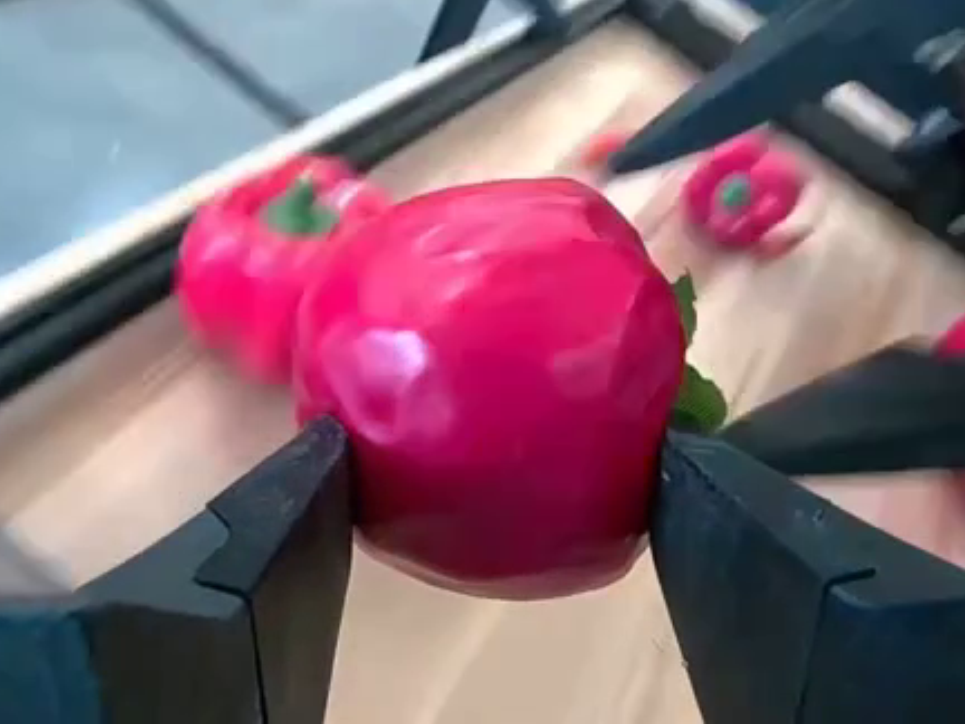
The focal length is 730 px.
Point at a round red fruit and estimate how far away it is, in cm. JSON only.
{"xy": [485, 378], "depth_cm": 9.0}
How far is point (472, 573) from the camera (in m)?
0.100
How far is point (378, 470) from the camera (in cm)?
9.6
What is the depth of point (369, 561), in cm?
26.5
